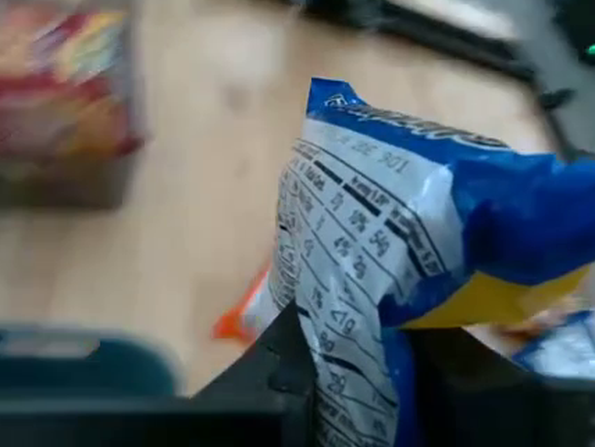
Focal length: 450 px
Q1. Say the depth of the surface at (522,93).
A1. About 73.3 cm

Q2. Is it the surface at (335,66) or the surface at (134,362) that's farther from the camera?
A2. The surface at (335,66)

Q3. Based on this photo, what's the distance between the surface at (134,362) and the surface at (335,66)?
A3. About 46.2 cm

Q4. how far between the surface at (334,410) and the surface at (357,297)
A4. About 1.9 cm

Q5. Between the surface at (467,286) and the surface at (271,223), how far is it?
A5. About 35.5 cm

